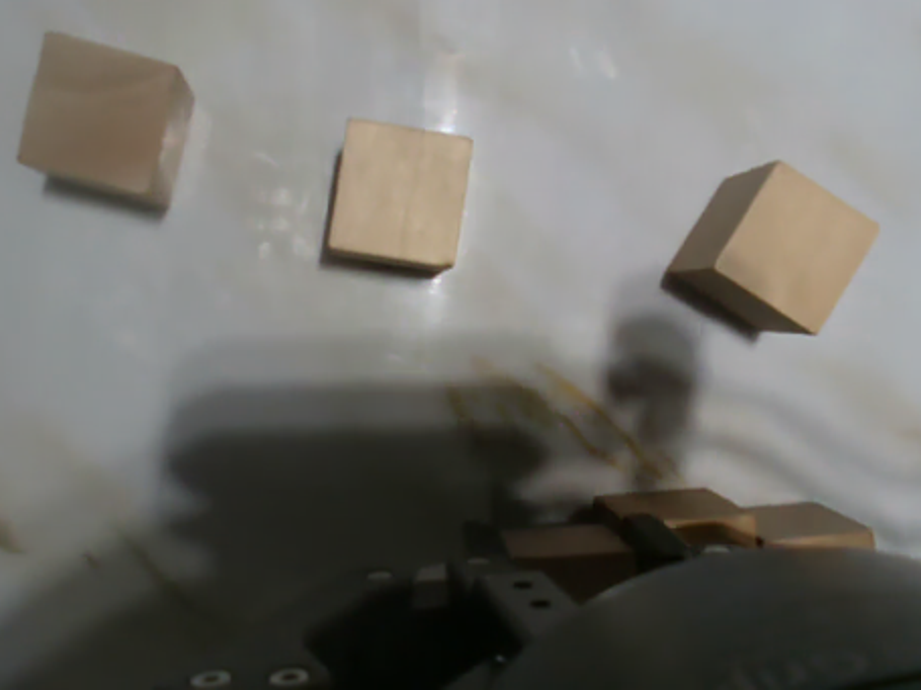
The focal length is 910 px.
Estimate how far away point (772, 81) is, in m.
0.244
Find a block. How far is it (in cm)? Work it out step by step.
Pixel: (778, 243)
Edge pixels: (708, 207), (842, 291)
Apparent span = √((842 − 708)² + (291 − 207)²) = 158 px
Real span ≈ 3.8 cm
Depth = focal length × real span ÷ apparent span = 910 × 3.8 ÷ 158 = 21.9 cm
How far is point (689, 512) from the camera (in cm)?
20.9
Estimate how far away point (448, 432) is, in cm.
23.9
